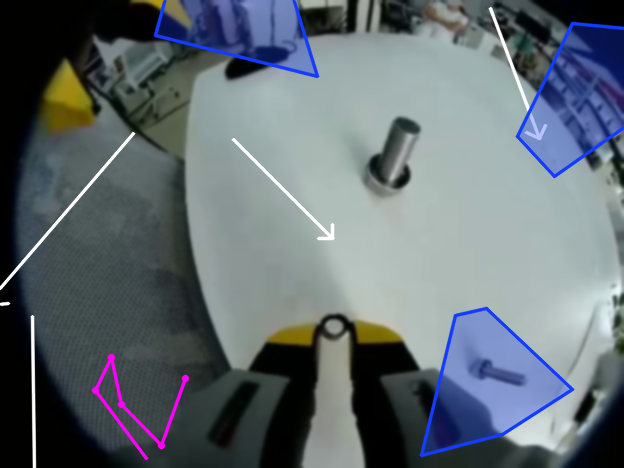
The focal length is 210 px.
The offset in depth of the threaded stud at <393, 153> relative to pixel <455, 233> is -3.1 cm.
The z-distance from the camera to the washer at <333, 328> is 12.5 cm.
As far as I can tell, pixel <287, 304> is 14.2 cm from the camera.
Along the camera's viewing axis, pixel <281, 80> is 23.3 cm out.
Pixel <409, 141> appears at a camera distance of 11.0 cm.
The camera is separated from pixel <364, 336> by 8.6 cm.
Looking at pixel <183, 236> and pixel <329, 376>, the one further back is pixel <183, 236>.
